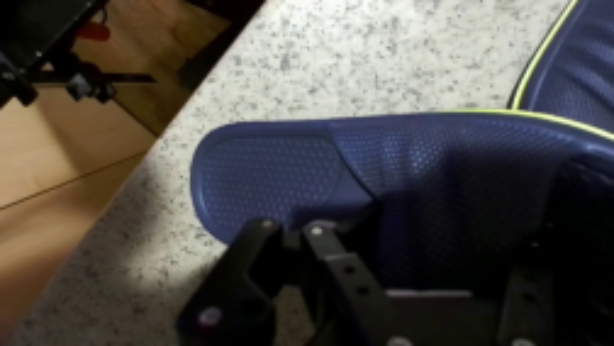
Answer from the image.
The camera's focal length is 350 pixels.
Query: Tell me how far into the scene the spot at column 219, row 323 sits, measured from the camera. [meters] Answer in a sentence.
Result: It's about 0.084 metres away.
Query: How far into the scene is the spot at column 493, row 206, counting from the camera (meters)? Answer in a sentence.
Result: I'd estimate 0.136 metres.
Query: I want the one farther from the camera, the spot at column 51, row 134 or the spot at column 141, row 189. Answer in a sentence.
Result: The spot at column 51, row 134 is the farther one.
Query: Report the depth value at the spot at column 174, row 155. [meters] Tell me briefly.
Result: Depth: 0.312 metres.
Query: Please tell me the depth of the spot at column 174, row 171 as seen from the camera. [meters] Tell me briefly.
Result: Depth: 0.316 metres.
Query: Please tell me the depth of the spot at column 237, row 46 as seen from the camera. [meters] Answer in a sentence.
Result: Its depth is about 0.285 metres.
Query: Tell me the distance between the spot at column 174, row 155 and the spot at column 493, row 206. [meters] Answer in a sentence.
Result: The distance is about 0.261 metres.
